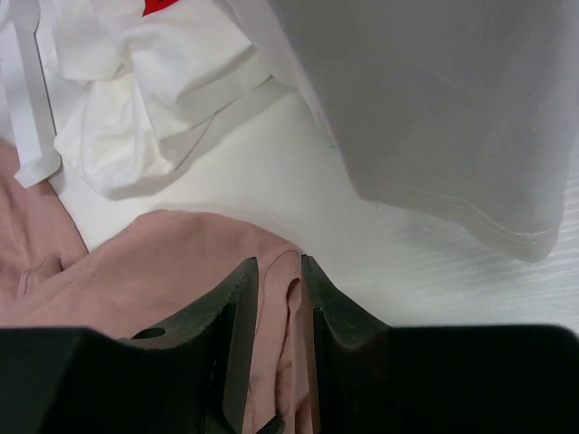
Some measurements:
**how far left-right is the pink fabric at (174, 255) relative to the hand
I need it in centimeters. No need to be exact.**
8 centimeters left, approximately.

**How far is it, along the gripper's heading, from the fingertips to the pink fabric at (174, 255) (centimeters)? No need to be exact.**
7 centimeters in the pointing direction.

